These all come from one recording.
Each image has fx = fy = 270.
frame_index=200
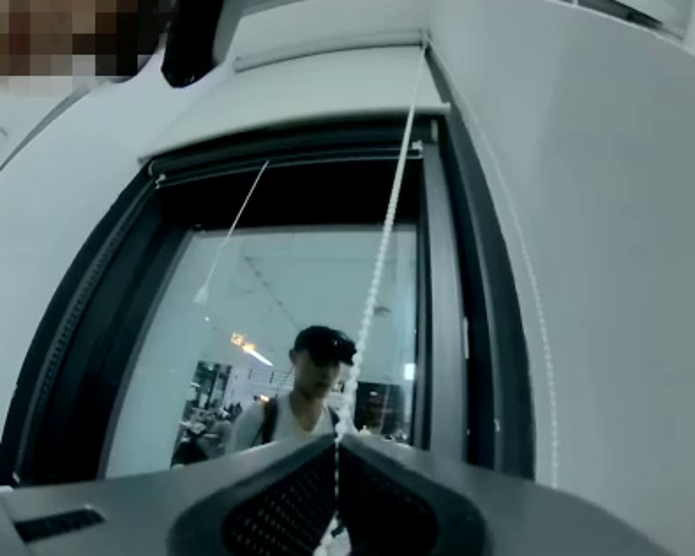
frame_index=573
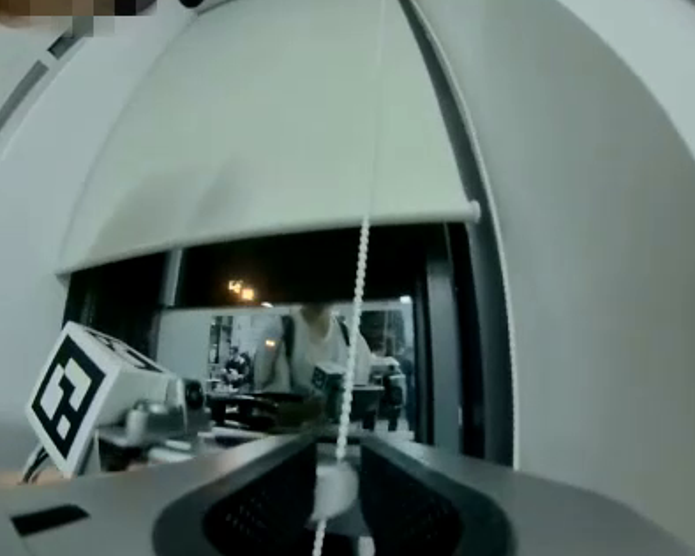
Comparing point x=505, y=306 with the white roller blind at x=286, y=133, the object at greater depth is the white roller blind at x=286, y=133.
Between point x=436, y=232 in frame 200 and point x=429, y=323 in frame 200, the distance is 13.0 cm.
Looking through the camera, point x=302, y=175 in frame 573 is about 34.0 cm away.
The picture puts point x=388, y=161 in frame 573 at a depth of 32.9 cm.
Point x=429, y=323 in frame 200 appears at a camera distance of 28.5 cm.
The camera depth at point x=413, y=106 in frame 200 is 43.9 cm.
